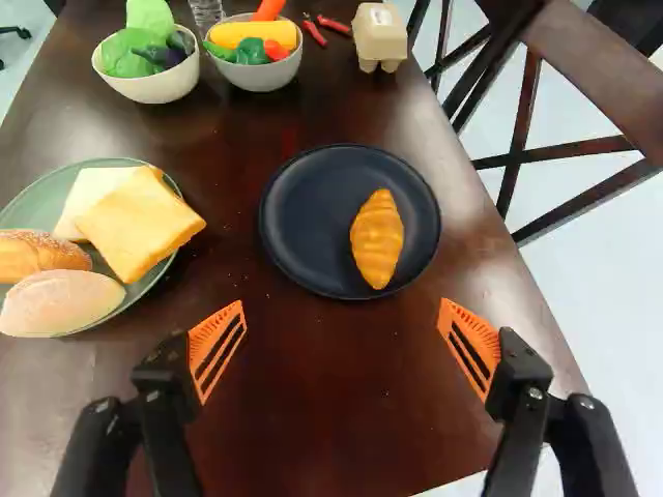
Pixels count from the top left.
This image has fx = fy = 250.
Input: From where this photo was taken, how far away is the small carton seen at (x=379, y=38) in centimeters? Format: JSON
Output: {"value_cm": 44.9}
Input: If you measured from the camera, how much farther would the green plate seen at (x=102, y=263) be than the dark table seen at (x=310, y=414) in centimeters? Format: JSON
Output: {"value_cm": 4.3}
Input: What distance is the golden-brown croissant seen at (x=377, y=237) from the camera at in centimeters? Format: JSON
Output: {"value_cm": 30.4}
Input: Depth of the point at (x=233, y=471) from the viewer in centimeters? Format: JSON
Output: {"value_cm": 24.0}
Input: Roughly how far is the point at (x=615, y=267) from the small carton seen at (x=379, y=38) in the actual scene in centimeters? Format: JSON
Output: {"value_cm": 161.1}
